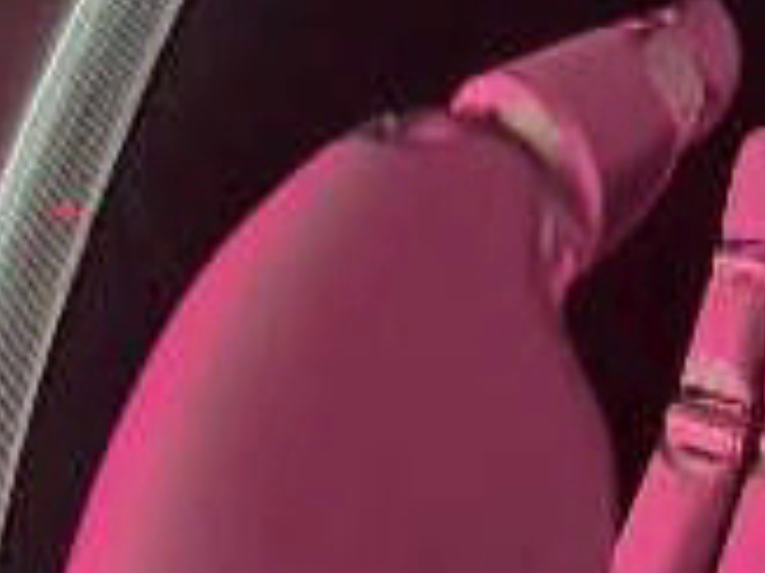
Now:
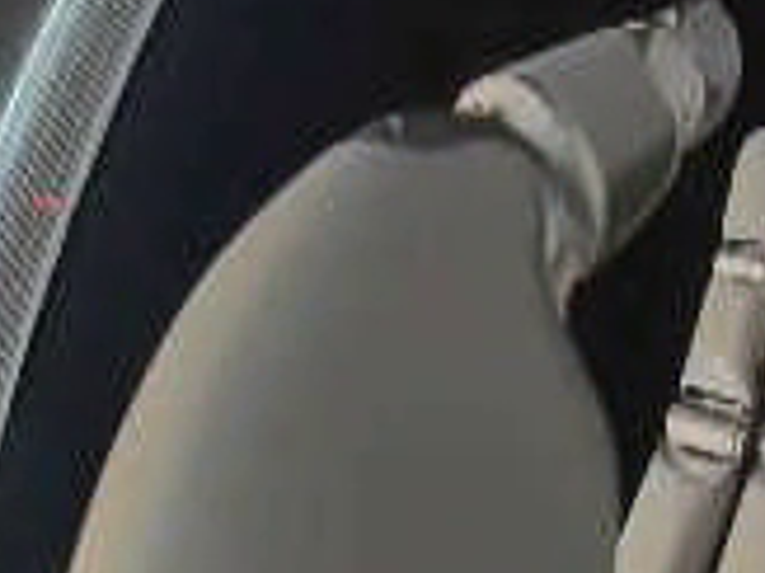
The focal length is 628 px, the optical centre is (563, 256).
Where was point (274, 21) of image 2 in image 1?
[288, 28]
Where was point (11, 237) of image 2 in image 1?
[28, 245]
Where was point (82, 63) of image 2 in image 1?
[97, 72]
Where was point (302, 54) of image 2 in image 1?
[316, 60]
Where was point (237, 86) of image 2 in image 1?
[251, 93]
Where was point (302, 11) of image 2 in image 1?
[316, 18]
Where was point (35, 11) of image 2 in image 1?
[50, 21]
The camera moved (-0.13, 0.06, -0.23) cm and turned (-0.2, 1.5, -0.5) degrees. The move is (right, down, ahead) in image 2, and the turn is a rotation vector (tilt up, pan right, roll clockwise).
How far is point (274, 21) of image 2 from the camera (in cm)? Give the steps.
Match in image 1: (288, 28)
Lens distortion: too large to triangulate
Depth ≈ 118.3 cm
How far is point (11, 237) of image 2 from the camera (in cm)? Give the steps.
Match in image 1: (28, 245)
Lens distortion: too large to triangulate
Depth ≈ 118.9 cm
